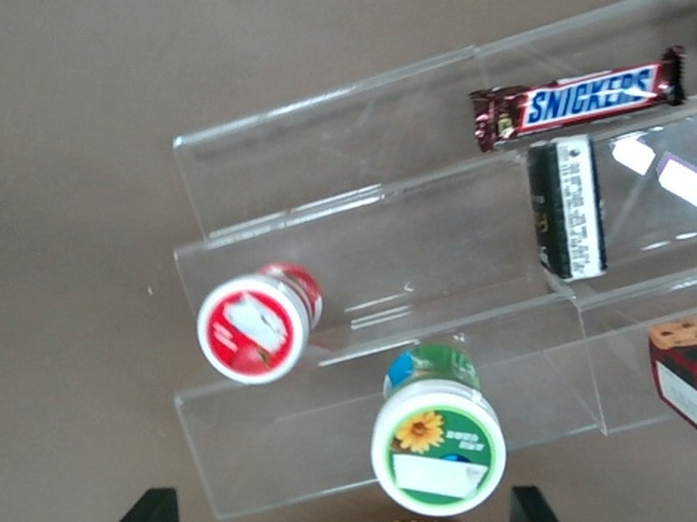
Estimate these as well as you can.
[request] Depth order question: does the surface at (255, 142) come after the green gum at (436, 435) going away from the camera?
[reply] Yep
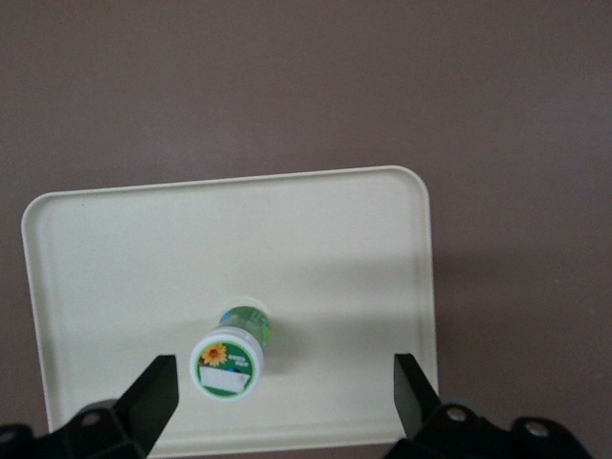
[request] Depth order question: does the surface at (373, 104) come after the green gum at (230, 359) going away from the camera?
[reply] Yep
